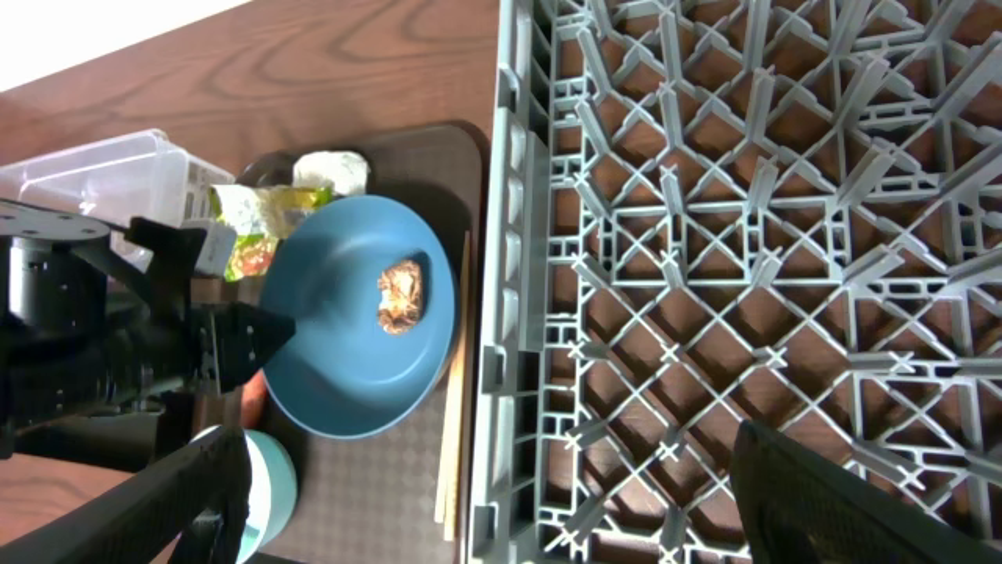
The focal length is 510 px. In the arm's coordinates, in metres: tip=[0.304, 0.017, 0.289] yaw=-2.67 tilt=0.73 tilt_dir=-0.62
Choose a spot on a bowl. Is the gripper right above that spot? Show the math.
Bowl: at (349, 375)
Going straight down, the gripper lands at: (654, 408)
Offset right in the image ≈ -0.265 m
Offset up in the image ≈ 0.024 m
Image right, in the arm's axes = (cos(yaw), sin(yaw)) = (cos(-2.67), sin(-2.67)) = (-0.891, -0.454)
Image up, in the arm's axes = (-sin(yaw), cos(yaw)) = (0.454, -0.891)
Move = offset right × image right + offset up × image up = -0.265 × (-0.891, -0.454) + 0.024 × (0.454, -0.891) = (0.247, 0.099) m
Target = tip + move = (0.304, 0.017) + (0.247, 0.099) = (0.551, 0.116) m
Distance to move = √(0.247² + 0.099²) = 0.266 m
Lined up (within 0.02 m)? 0.266 ≥ 0.02, so no
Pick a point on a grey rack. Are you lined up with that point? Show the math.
Grey rack: at (933, 148)
Going straight down, the gripper lands at: (654, 408)
Offset right in the image ≈ 0.178 m
Offset up in the image ≈ 0.160 m
Image right, in the arm's axes = (cos(yaw), sin(yaw)) = (cos(-2.67), sin(-2.67)) = (-0.891, -0.454)
Image up, in the arm's axes = (-sin(yaw), cos(yaw)) = (0.454, -0.891)
Move = offset right × image right + offset up × image up = 0.178 × (-0.891, -0.454) + 0.160 × (0.454, -0.891) = (-0.086, -0.223) m
Target = tip + move = (0.304, 0.017) + (-0.086, -0.223) = (0.218, -0.206) m
Distance to move = √((-0.086)² + (-0.223)²) = 0.239 m
Lined up (within 0.02 m)? 0.239 ≥ 0.02, so no
